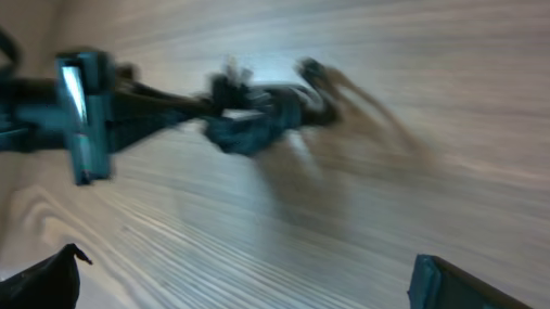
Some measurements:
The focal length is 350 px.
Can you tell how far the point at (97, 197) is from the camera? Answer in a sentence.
The distance from the camera to the point at (97, 197) is 0.585 metres.
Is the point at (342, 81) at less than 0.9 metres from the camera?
Yes
